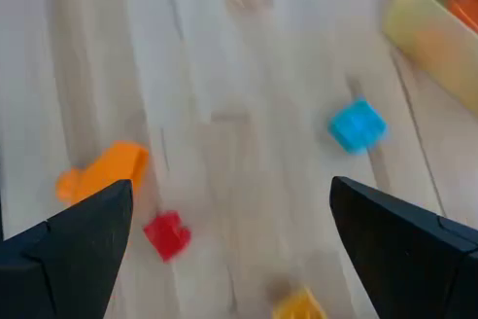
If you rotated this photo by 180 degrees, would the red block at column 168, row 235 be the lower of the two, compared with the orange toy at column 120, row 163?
no
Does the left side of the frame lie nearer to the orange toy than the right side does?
yes
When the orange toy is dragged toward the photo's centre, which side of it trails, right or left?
left
